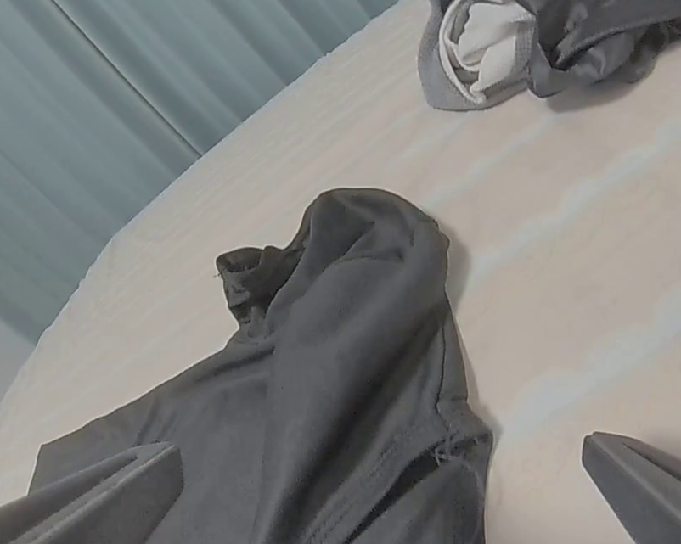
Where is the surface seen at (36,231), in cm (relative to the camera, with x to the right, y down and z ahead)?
(-140.3, -16.1, 180.0)

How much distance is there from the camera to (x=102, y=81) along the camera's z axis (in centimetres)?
139.4

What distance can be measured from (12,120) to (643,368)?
2.053 m

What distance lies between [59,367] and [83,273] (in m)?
1.491

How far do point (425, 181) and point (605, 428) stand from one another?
19.8cm

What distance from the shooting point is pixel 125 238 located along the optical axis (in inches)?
45.74

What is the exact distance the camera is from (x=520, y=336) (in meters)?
0.160

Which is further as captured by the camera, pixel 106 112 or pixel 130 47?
pixel 106 112

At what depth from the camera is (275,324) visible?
10.51 inches

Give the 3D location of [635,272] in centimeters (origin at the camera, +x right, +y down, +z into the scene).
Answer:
(10.7, 0.2, 14.0)

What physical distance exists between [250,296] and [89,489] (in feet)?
0.686

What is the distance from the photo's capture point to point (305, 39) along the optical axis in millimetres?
1326

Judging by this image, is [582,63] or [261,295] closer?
[582,63]

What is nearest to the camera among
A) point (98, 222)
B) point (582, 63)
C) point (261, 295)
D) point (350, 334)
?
point (350, 334)

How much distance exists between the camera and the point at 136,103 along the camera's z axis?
4.755ft

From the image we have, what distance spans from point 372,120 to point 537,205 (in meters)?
0.279

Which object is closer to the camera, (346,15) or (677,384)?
(677,384)

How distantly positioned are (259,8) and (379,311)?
1408mm

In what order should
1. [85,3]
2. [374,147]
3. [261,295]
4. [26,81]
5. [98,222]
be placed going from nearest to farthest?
[261,295]
[374,147]
[85,3]
[26,81]
[98,222]

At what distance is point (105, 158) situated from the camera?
1582 millimetres

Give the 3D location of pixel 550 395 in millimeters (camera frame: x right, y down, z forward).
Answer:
(70, 43, 137)

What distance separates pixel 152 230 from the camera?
920 mm

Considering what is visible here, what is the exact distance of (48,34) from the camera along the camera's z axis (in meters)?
1.276
